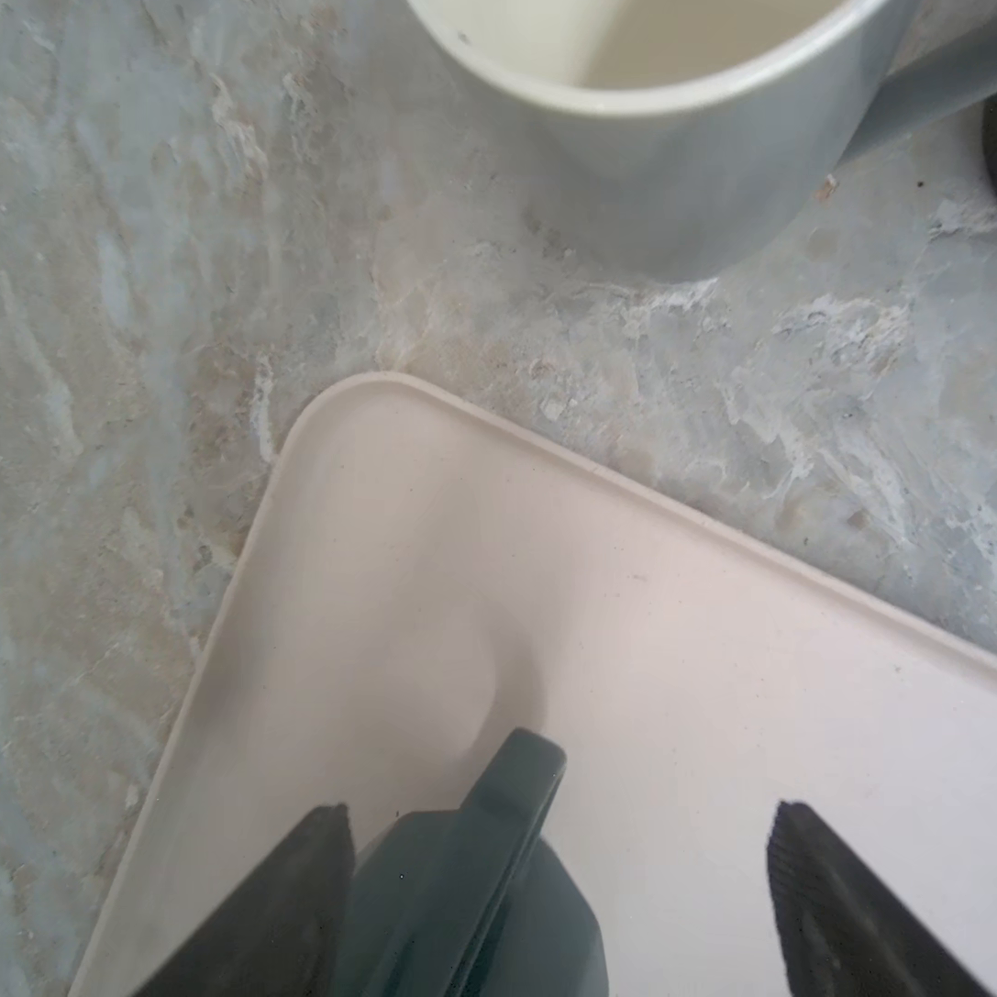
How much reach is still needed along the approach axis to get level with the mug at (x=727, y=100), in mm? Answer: Close to 31 millimetres.
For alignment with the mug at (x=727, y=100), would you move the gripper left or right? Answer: Should be right.
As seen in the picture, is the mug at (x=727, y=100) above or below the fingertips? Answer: In the picture, the mug at (x=727, y=100) is above the fingertips.
